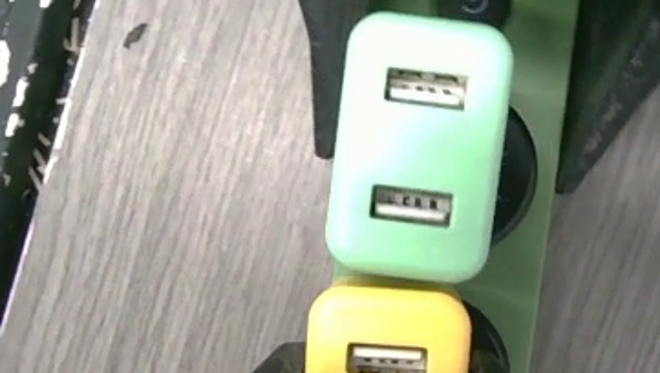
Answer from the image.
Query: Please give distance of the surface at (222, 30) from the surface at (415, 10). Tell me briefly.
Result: Going straight from the surface at (222, 30) to the surface at (415, 10) covers 5.9 cm.
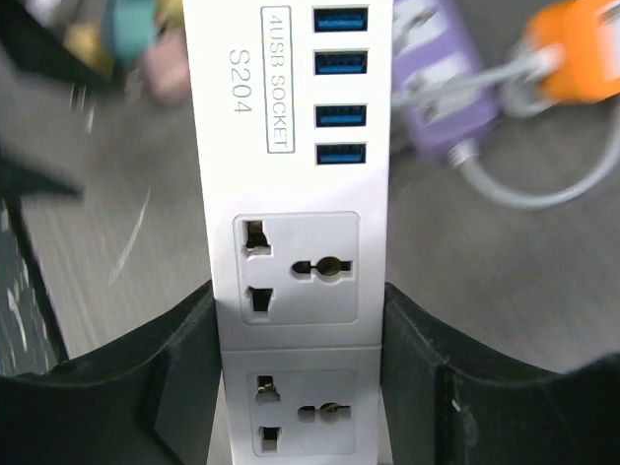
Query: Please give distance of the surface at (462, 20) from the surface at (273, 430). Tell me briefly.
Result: Going straight from the surface at (462, 20) to the surface at (273, 430) covers 27.6 cm.
